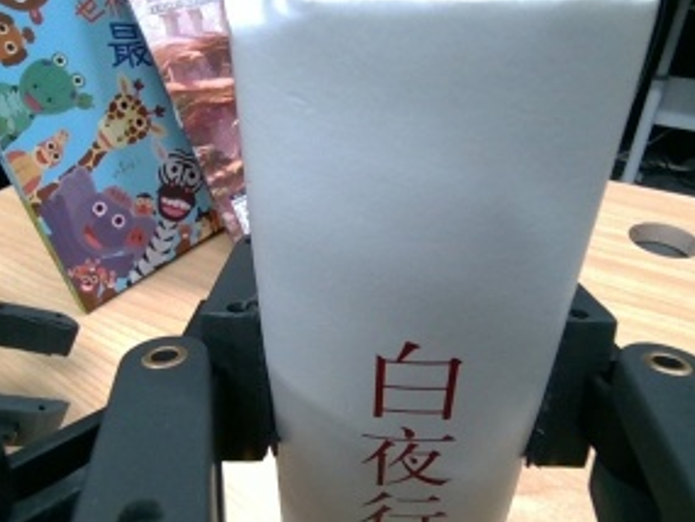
[request] Guess how far point (662, 145) is from the lens. A rough figure will do. Write numbers in words.
[reply] one thousand nine hundred twenty-nine millimetres
[request] distance camera the white book located at (435, 242)
A rough figure will do. Write numbers in words.
[reply] fifty-seven millimetres
[request] What's the camera depth reading for point (525, 474)? A rough figure will do. Write numbers in words.
[reply] two hundred forty-eight millimetres
[request] From the camera, how far is point (659, 167)? A rough figure will do. Write numbers in words.
[reply] one thousand nine hundred twenty millimetres
[request] Guess how far point (415, 342) is from the lens. A rough figure will do. Write numbers in words.
[reply] sixty-four millimetres
[request] Estimate how far from the lens point (518, 315) is. A rough figure will do. Write numbers in words.
[reply] sixty-four millimetres
[request] what is the distance from camera to point (664, 74) minus the distance to point (106, 350)
A rough figure will do. Write numbers in words.
[reply] one thousand two hundred sixteen millimetres
[request] Straight-line distance, point (415, 342) to point (659, 167)? A rough figure will do. Write numbers in words.
[reply] two thousand one hundred ninety-seven millimetres
